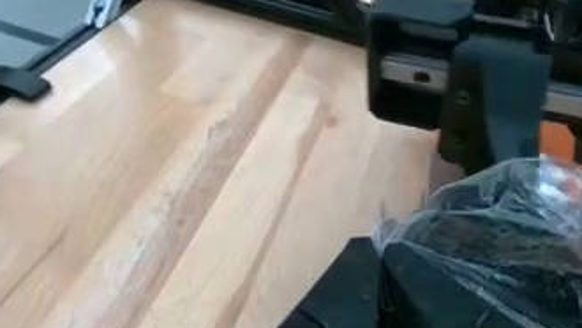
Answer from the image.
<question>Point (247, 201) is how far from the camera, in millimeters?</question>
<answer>About 393 mm from the camera.</answer>
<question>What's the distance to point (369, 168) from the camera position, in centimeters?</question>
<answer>About 44.3 cm from the camera.</answer>
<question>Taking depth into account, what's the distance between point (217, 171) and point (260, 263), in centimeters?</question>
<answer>Just about 8.8 cm.</answer>
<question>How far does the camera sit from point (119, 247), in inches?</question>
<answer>About 13.6 in.</answer>
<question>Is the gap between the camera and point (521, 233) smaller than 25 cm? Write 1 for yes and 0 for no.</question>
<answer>1</answer>
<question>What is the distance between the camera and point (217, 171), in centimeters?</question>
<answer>Close to 41.3 cm.</answer>
